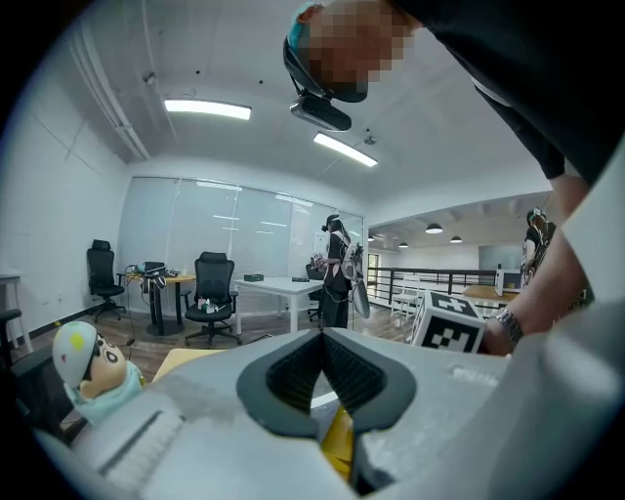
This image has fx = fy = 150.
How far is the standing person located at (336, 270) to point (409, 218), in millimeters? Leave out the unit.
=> 2331
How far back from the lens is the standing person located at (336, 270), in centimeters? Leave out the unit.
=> 143.1
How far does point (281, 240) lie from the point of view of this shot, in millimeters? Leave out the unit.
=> 2595
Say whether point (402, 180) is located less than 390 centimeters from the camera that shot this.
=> yep
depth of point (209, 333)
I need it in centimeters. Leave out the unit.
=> 129.0
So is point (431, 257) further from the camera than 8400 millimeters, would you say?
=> nope
